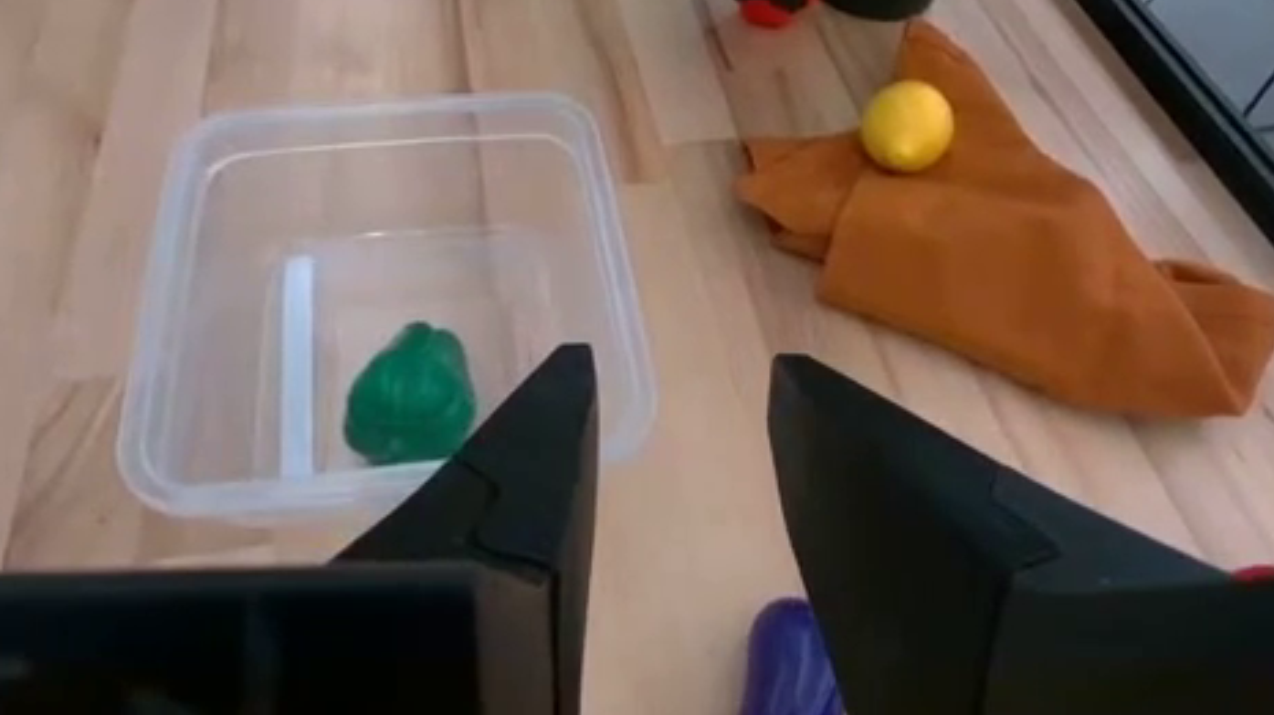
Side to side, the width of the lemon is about 4 cm.
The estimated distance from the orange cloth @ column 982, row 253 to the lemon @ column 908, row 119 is 8 cm.
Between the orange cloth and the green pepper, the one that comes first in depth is the green pepper.
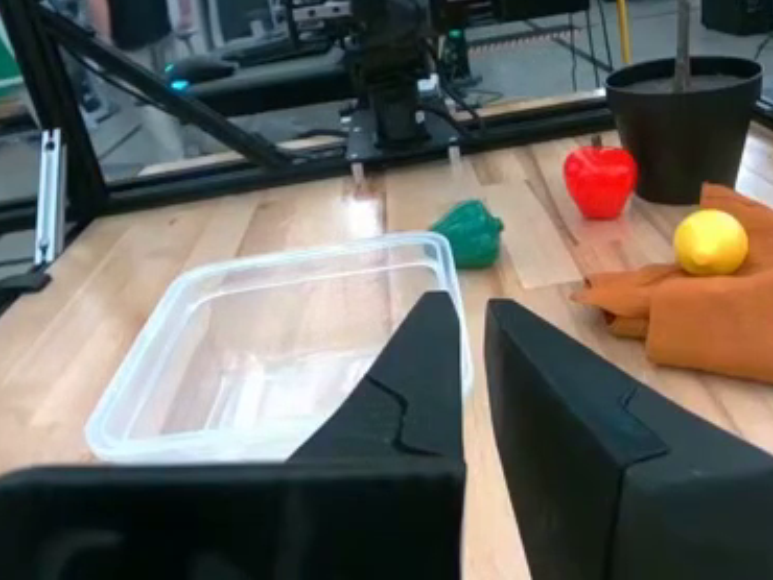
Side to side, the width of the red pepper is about 5 cm.
